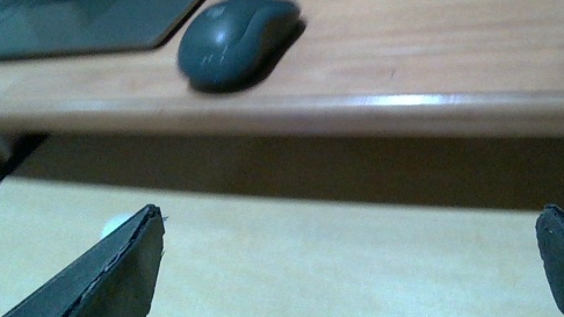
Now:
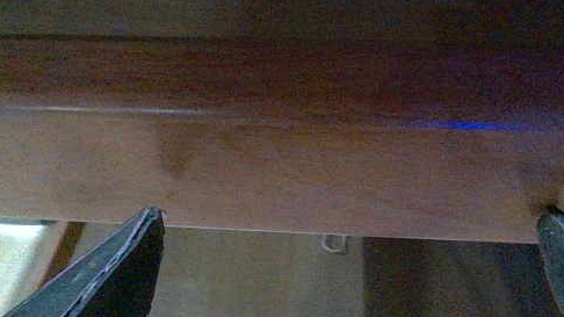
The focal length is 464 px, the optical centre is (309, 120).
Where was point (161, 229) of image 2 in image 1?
on the gripper
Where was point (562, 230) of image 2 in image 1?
on the gripper
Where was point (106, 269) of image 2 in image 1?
on the gripper
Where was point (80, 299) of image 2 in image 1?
on the gripper
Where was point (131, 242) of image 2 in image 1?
on the gripper
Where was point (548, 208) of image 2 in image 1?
on the gripper
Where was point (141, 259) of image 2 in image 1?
on the gripper
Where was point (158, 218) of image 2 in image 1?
on the gripper
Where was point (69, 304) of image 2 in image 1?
on the gripper
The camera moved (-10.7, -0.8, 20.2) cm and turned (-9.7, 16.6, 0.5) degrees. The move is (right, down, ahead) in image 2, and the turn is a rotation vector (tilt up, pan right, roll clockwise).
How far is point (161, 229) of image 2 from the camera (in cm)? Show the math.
Match in image 1: it moves with the camera, so can't triangulate
Estimated depth: about 9.9 cm
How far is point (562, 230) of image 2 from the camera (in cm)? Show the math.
Match in image 1: it moves with the camera, so can't triangulate
Estimated depth: about 9.2 cm
